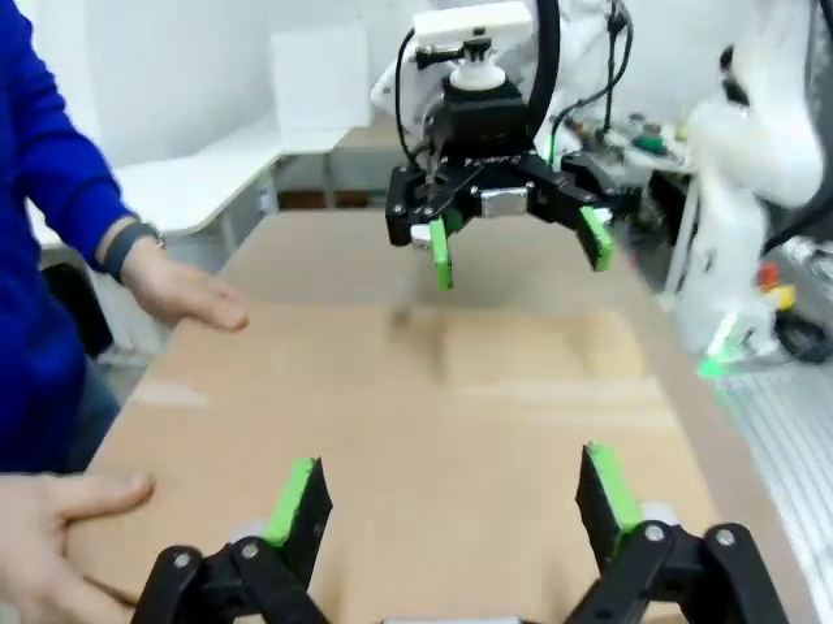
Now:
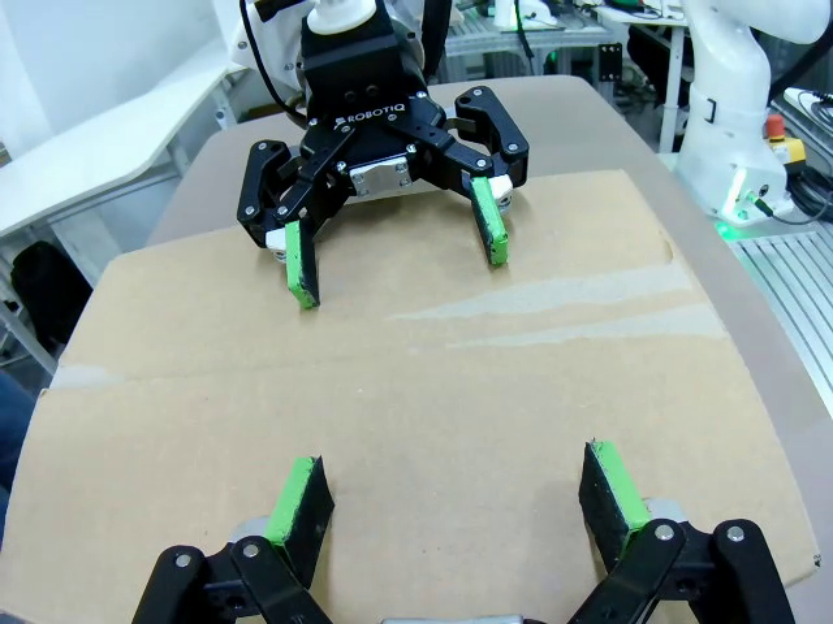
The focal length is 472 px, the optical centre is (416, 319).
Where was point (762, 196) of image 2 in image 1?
[747, 338]
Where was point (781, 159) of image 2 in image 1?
[769, 305]
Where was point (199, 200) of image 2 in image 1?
[256, 275]
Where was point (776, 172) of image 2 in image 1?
[763, 316]
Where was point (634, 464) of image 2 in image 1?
hidden
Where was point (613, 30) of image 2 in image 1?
[636, 174]
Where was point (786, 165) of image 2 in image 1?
[775, 311]
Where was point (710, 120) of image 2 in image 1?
[705, 270]
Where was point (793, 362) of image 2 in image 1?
[747, 472]
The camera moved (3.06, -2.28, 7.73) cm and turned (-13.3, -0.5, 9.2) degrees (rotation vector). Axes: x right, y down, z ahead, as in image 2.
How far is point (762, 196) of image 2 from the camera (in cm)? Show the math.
Match in image 1: (747, 338)
Lens distortion: too large to triangulate
Estimated depth ≈ 55.3 cm
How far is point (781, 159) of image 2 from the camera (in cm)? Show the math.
Match in image 1: (769, 305)
Lens distortion: too large to triangulate
Estimated depth ≈ 59.7 cm
